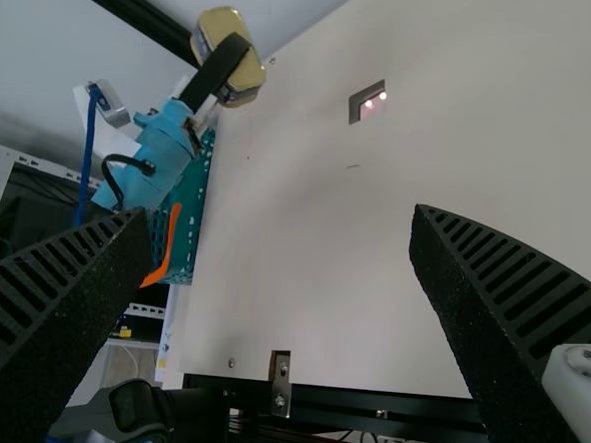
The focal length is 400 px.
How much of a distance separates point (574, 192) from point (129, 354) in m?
2.52

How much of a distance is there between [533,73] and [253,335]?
1.580ft

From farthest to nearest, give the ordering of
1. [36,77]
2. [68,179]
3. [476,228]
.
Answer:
[68,179] → [36,77] → [476,228]

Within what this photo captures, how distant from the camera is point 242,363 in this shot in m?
0.58

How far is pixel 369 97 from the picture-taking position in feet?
1.84

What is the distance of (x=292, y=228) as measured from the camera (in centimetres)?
59.1

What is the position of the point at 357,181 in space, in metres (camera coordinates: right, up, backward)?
(0.083, 0.053, -0.528)

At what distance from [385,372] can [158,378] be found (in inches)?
41.14

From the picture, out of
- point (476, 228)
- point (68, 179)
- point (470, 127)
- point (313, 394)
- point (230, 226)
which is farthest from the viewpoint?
point (68, 179)

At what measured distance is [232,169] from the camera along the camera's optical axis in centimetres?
76.3

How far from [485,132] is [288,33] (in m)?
0.51

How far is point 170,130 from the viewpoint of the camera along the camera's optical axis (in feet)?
1.30

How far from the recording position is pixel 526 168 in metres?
0.38

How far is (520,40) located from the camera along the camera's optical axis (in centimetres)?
41.9

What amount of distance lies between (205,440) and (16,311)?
56.3 cm

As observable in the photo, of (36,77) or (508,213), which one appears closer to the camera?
(508,213)

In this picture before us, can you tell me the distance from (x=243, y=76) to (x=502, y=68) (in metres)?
0.29

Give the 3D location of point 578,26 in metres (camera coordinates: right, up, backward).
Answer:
(0.280, 0.193, -0.379)

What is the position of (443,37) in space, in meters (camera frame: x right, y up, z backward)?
(0.189, 0.235, -0.496)

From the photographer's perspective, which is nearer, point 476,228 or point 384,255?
point 476,228

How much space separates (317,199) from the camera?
57.3cm

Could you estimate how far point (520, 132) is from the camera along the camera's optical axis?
0.39 m
